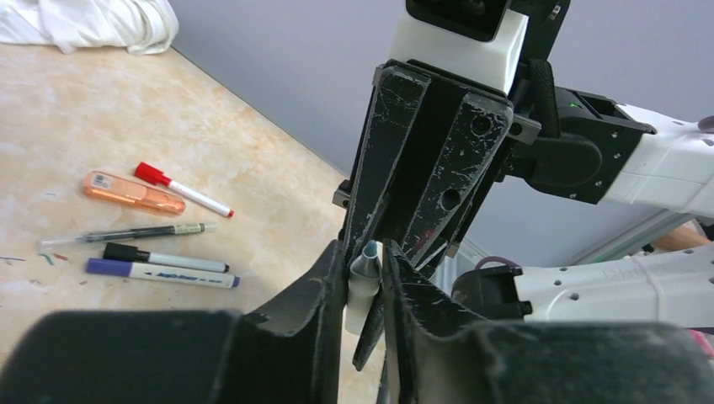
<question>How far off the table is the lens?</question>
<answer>It's 315 mm up.</answer>
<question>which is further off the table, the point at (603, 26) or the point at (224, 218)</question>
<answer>It's the point at (603, 26).</answer>
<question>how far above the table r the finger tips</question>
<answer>The tips are 222 mm up.</answer>
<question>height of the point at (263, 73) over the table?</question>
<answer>Its height is 21 mm.</answer>
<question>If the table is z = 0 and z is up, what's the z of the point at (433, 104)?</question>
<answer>It's 273 mm up.</answer>
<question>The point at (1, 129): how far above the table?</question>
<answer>Its height is 0 mm.</answer>
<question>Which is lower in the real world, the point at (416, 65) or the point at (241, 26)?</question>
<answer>The point at (241, 26) is lower.</answer>
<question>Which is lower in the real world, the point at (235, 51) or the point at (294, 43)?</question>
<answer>It's the point at (235, 51).</answer>
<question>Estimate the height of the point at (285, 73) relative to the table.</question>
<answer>It's 45 mm up.</answer>
